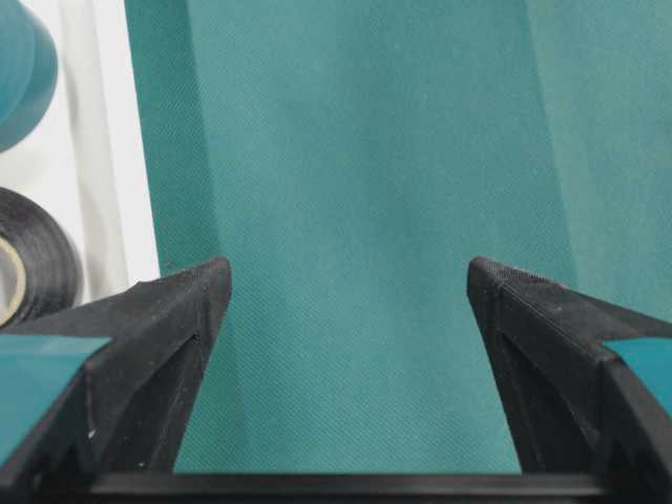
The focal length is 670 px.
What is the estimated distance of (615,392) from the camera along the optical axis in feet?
0.286

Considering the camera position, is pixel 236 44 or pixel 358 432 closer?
pixel 358 432

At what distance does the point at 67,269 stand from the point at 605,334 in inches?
7.57

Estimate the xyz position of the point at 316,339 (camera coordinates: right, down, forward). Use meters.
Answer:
(-0.004, 0.034, 0.248)

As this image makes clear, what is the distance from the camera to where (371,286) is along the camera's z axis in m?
0.249

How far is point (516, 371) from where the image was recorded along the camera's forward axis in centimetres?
13.5

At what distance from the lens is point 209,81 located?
263mm

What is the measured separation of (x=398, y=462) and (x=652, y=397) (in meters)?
0.165

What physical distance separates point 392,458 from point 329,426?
0.083ft

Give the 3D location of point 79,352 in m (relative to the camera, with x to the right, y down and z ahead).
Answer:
(-0.037, 0.016, 0.100)

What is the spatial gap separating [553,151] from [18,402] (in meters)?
0.211

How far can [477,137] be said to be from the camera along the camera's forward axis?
0.253 meters

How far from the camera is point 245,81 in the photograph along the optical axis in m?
0.262

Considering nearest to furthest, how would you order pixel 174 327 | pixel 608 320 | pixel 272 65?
pixel 608 320
pixel 174 327
pixel 272 65

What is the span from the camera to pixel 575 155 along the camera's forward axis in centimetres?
24.9

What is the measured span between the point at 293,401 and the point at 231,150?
98mm

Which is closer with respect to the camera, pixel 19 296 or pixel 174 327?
pixel 174 327

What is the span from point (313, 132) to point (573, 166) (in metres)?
0.099

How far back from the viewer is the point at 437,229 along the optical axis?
0.819ft

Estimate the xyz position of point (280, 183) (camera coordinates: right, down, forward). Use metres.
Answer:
(-0.017, -0.025, 0.256)

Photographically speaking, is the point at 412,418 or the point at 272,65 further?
the point at 272,65

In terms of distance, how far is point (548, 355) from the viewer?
11.0cm

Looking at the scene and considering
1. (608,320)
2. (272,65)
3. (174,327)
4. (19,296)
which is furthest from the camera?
(272,65)
